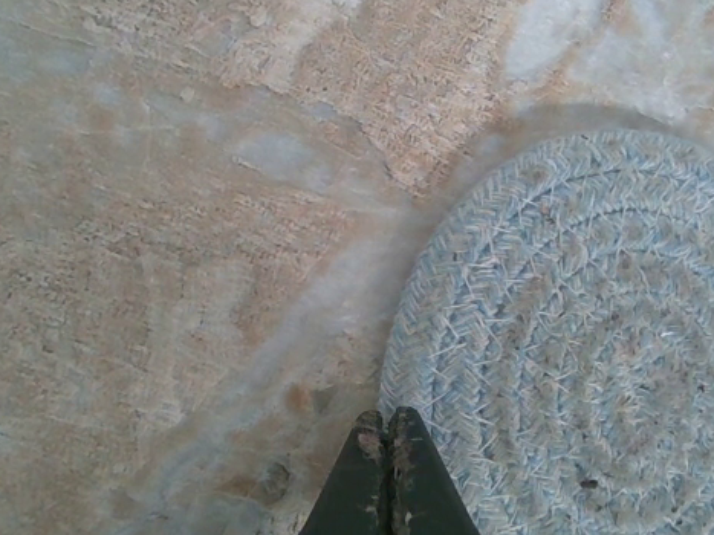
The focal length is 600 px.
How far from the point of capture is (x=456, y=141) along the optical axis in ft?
0.355

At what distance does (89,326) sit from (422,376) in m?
0.052

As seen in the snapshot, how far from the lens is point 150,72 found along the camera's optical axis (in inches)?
3.66

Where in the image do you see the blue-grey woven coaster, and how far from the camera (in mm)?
(610, 370), 109 mm

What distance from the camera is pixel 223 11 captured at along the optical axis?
96 millimetres

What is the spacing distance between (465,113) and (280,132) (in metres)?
0.035

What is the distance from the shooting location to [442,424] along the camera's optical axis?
10.0 cm

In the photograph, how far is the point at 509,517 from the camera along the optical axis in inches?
4.03

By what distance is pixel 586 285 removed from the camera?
10.8cm

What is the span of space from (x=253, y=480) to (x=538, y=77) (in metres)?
0.089

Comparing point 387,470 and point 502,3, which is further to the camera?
point 502,3

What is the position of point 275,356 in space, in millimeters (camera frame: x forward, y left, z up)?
(98, 13, -14)

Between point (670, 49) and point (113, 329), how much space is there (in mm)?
122

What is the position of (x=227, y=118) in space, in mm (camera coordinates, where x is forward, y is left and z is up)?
(96, 21, 24)

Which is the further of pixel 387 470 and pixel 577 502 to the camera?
pixel 577 502

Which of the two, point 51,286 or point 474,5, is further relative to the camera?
point 474,5

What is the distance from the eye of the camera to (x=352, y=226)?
0.102 m

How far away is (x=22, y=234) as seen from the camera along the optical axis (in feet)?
0.288
